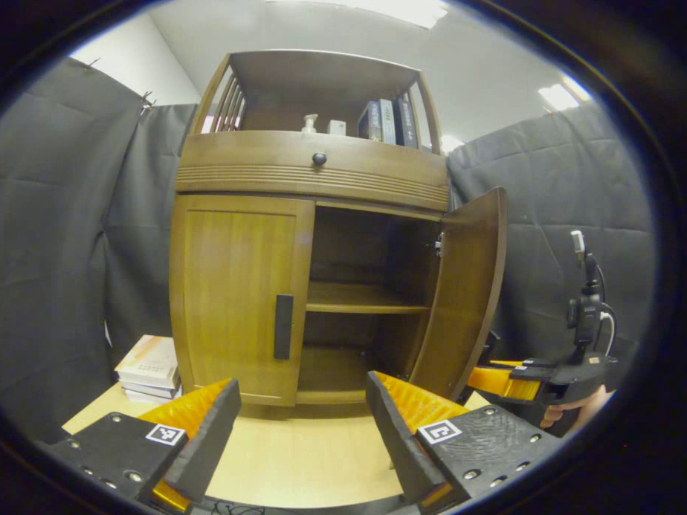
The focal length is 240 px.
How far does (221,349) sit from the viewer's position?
406mm

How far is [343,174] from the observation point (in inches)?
17.30

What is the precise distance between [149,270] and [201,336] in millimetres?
627

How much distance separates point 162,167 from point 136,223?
0.314 metres

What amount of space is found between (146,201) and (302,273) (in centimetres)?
86.4

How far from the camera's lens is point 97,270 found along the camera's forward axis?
0.547 meters

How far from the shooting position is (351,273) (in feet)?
2.698

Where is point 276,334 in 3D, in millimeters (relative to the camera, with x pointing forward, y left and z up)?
(407, 119, -164)

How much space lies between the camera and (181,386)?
0.443 metres

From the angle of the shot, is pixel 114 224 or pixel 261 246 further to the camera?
pixel 114 224

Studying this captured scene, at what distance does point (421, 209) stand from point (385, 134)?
287 mm

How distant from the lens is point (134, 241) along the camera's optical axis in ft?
2.296

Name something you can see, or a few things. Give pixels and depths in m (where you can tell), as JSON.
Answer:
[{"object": "shoe cabinet", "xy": [308, 172], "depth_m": 0.426}, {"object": "inner shelf", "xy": [364, 299]}]

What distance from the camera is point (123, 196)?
26.05 inches

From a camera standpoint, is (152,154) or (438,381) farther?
(152,154)

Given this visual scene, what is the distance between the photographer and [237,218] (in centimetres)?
39.9

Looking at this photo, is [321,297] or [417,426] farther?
[321,297]

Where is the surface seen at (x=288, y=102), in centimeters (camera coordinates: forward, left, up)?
(69.0, 16.9, 65.5)
